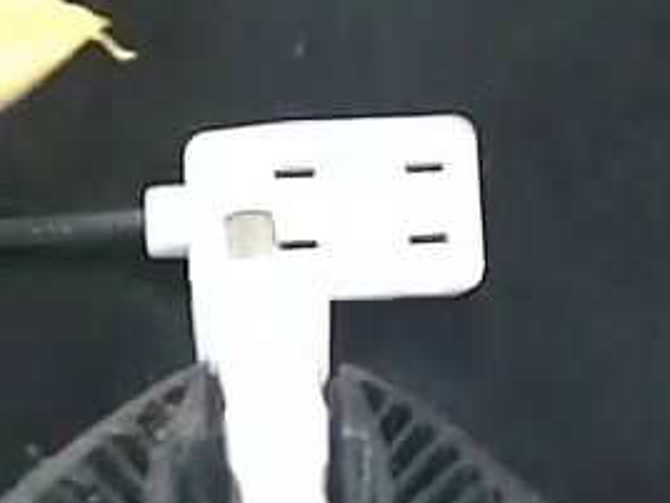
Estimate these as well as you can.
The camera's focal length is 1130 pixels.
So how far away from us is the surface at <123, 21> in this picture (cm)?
Its depth is about 20.4 cm.

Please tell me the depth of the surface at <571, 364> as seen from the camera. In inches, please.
That's 8.1 in.

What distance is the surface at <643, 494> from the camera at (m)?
I'd estimate 0.206 m.

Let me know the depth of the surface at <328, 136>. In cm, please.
The depth is 18.7 cm.

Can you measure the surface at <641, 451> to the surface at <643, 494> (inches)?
0.3 in or so.

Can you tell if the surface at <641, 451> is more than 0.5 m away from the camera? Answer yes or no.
no

